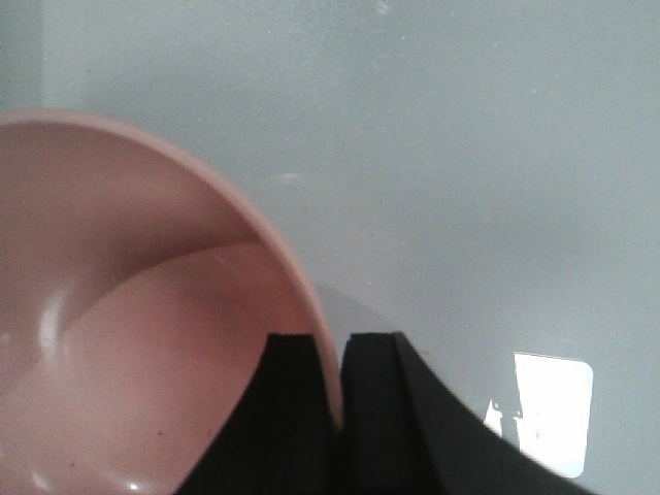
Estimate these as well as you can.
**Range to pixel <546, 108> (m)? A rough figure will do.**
0.18 meters

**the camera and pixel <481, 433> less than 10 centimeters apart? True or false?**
True

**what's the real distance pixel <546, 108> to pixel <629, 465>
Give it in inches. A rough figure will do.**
5 inches

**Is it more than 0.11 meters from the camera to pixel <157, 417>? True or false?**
True

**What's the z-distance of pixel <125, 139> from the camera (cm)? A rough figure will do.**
20 centimeters

